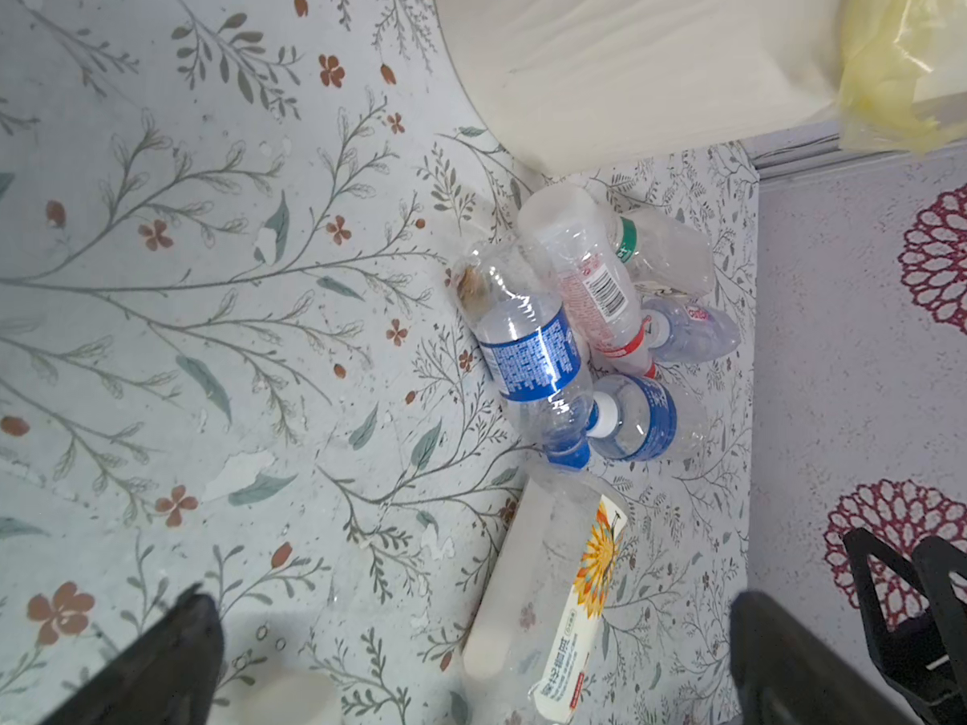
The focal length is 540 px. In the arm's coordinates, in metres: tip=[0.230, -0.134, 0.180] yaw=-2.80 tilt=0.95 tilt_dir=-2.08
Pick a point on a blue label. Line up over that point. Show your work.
Blue label: pixel (535, 365)
Spot straight below the gripper: (149, 485)
Offset right in the image ~ 0.187 m
Offset up in the image ~ 0.046 m
Image right, in the arm's axes = (cos(yaw), sin(yaw)) = (cos(-2.80), sin(-2.80)) = (-0.942, -0.335)
Image up, in the arm's axes = (-sin(yaw), cos(yaw)) = (0.335, -0.942)
Move = offset right * image right + offset up * image up = 0.187 * (-0.942, -0.335) + 0.046 * (0.335, -0.942) = (-0.161, -0.106) m
Target = tip + move = (0.230, -0.134) + (-0.161, -0.106) = (0.069, -0.240) m
Distance to move = sqrt((-0.161)**2 + (-0.106)**2) = 0.193 m
Lined up to begin with (within 0.02 m)? 0.193 >= 0.02, so no
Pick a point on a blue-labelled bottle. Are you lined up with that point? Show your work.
Blue-labelled bottle: pixel (507, 297)
Spot straight below the gripper: (149, 485)
Offset right in the image ~ 0.173 m
Offset up in the image ~ 0.083 m
Image right, in the arm's axes = (cos(yaw), sin(yaw)) = (cos(-2.80), sin(-2.80)) = (-0.942, -0.335)
Image up, in the arm's axes = (-sin(yaw), cos(yaw)) = (0.335, -0.942)
Move = offset right * image right + offset up * image up = 0.173 * (-0.942, -0.335) + 0.083 * (0.335, -0.942) = (-0.135, -0.136) m
Target = tip + move = (0.230, -0.134) + (-0.135, -0.136) = (0.095, -0.270) m
Distance to move = sqrt((-0.135)**2 + (-0.136)**2) = 0.192 m
Lined up (within 0.02 m)? 0.192 >= 0.02, so no
